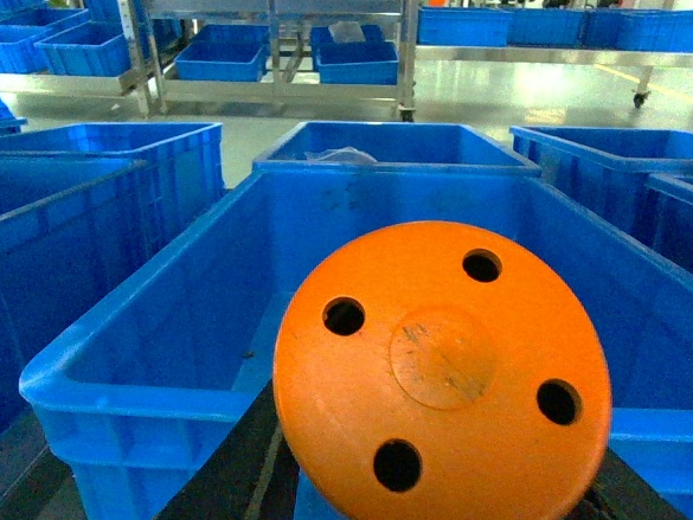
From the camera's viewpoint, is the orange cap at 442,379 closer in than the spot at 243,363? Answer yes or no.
Yes
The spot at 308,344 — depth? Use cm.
6.6
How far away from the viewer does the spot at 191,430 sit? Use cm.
16.4
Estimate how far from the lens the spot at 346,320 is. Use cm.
6.8
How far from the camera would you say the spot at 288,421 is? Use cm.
6.6
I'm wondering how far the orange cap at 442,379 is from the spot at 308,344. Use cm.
1.9
